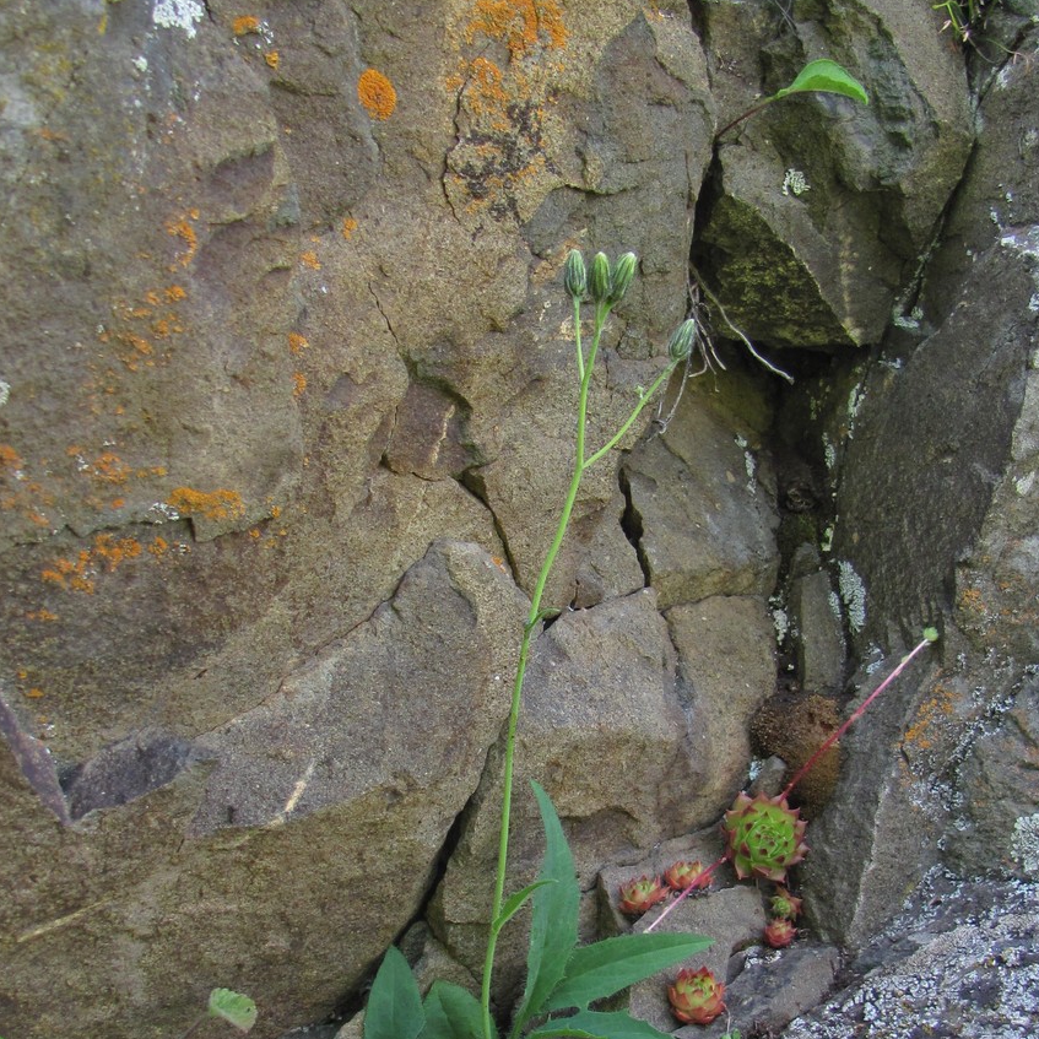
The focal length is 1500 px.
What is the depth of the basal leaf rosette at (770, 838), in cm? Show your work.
Opposite edges: (777, 796), (777, 882)
True size ≈ 3.1 cm
Size in pixels = 882 - 796 = 86 px
Distance = focal length * true size / size in pixels = 1500 * 3.1 / 86 = 54.1 cm
